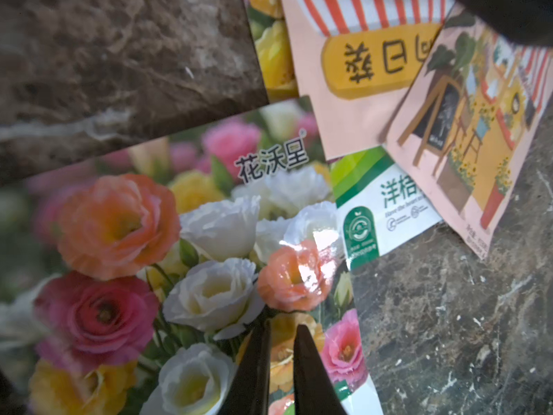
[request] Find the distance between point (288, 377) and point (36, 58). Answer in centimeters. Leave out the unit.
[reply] 13.1
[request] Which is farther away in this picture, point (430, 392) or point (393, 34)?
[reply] point (430, 392)
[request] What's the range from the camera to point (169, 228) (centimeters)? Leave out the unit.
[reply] 7.4
